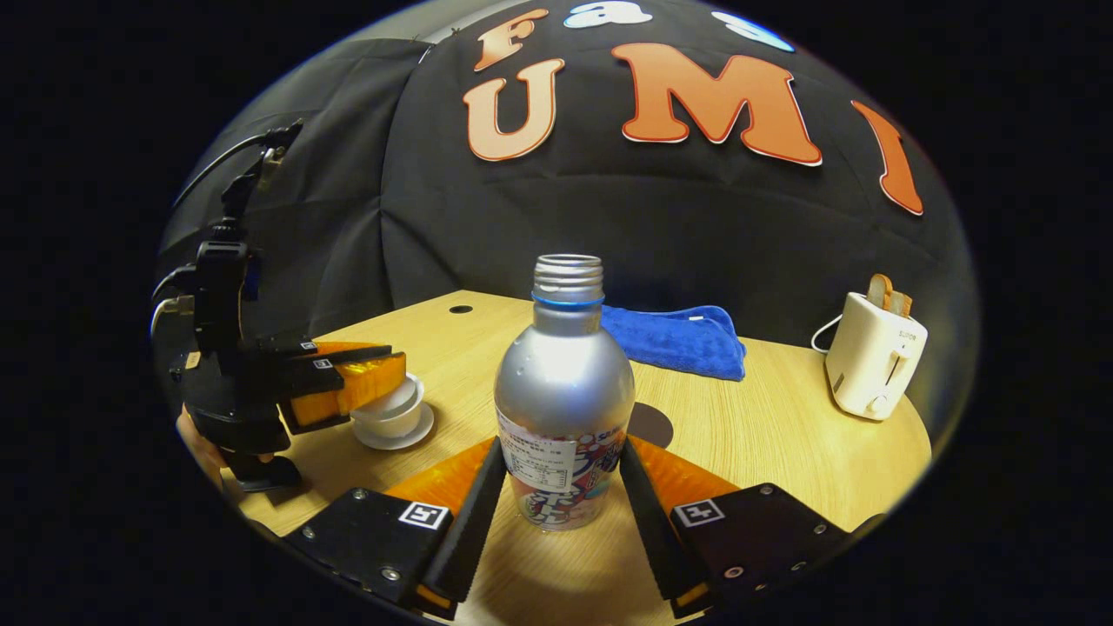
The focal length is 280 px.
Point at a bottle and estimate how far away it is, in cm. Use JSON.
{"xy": [566, 375], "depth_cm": 8.9}
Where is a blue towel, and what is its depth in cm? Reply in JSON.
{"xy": [666, 340], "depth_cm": 40.8}
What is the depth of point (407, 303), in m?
0.794
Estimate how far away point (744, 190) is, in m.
0.320
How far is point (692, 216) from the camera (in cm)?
38.8
